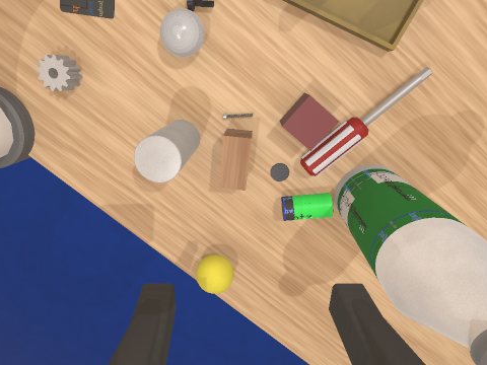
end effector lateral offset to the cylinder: 2.1 inches left
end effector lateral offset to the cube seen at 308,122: 2.7 inches right
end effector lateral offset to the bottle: 4.4 inches right
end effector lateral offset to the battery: 3.1 inches right
